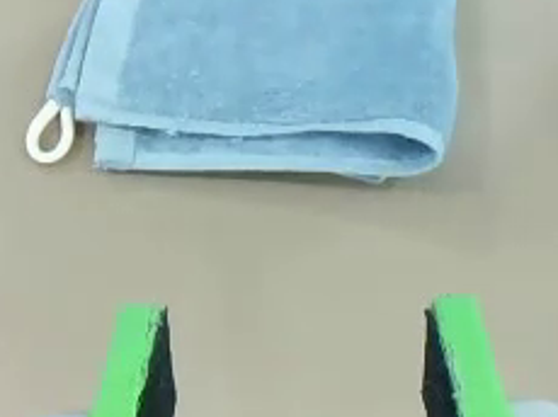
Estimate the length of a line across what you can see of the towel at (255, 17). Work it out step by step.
Actual span ≈ 19.4 cm
Edges: (79, 9), (452, 26)
Span in pixels = √((452 − 79)² + (26 − 9)²) = 373 px
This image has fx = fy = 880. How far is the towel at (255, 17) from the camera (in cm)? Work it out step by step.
Depth = focal length × actual span / span in pixels = 880 × 19.4 / 373 = 45.8 cm
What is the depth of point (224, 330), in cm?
36.9
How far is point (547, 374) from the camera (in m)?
0.374
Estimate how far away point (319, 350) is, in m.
0.370
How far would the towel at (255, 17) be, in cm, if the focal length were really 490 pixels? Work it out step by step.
Depth = focal length × actual span / span in pixels = 490 × 19.4 / 373 = 25.5 cm
